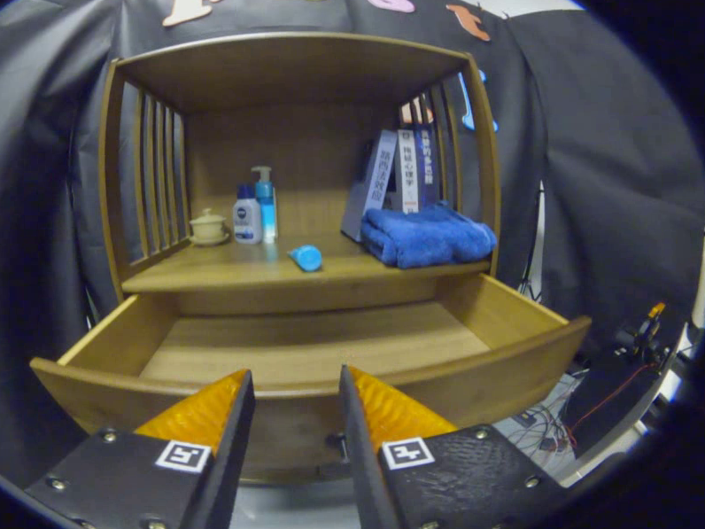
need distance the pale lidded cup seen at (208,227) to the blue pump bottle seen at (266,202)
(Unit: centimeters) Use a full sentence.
The straight-line distance between the pale lidded cup seen at (208,227) and the blue pump bottle seen at (266,202) is 13.4 cm.
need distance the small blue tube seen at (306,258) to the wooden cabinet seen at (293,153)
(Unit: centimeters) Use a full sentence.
The straight-line distance between the small blue tube seen at (306,258) and the wooden cabinet seen at (293,153) is 39.6 cm.
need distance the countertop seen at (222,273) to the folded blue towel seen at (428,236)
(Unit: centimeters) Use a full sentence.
The straight-line distance between the countertop seen at (222,273) and the folded blue towel seen at (428,236) is 27.4 cm.
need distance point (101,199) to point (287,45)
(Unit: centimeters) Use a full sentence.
The straight-line distance between point (101,199) and point (287,45) is 36.0 cm.
